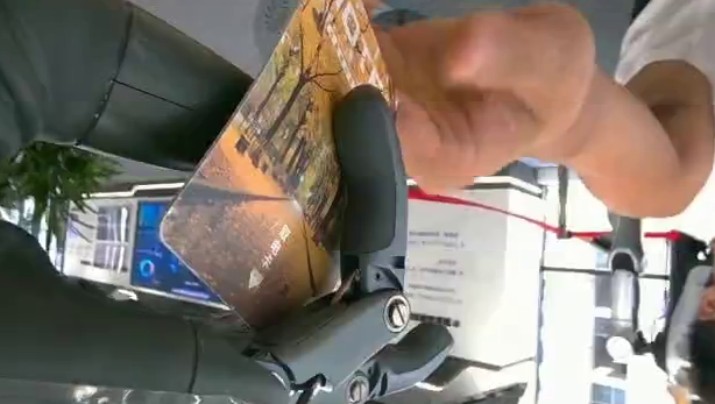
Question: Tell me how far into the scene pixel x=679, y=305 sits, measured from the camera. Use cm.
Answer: 140.6cm.

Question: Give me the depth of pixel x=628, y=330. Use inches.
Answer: 62.0in.

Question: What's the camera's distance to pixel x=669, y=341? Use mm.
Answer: 1398mm.

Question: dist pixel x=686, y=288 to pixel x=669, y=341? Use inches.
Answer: 6.1in.

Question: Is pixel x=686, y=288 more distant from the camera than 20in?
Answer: Yep.

